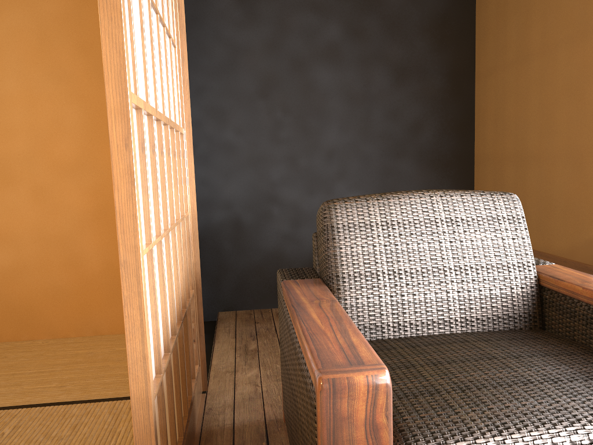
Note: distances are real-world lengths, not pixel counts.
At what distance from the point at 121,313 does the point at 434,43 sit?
237cm

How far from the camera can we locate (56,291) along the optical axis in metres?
2.69

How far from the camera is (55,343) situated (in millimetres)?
2641

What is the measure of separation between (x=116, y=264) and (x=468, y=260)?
75.0 inches

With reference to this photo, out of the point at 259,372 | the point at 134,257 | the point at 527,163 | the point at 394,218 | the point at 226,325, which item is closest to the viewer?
the point at 134,257

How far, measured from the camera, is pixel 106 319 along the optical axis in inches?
108

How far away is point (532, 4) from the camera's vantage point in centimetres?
248

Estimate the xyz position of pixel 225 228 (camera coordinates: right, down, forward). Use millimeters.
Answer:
(-422, -28, 3055)

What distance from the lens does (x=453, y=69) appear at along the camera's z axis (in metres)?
3.09

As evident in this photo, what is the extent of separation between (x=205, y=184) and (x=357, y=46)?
1.20m

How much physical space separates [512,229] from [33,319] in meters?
2.39

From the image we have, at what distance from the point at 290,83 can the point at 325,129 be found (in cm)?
33

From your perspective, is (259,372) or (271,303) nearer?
(259,372)

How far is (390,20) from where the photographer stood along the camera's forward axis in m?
3.01

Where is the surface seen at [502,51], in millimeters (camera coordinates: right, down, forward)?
(1116, -977, 2775)

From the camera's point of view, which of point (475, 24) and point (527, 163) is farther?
point (475, 24)

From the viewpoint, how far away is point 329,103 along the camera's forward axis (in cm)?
303

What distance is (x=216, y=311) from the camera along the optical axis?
3111mm

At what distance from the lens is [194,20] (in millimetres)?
2891

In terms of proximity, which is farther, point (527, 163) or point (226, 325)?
point (226, 325)

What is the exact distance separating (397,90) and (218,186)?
1209mm

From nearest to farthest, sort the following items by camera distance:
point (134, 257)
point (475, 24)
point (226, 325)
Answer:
point (134, 257) < point (226, 325) < point (475, 24)

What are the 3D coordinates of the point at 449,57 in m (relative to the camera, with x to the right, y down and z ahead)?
(0.92, -1.05, 3.08)
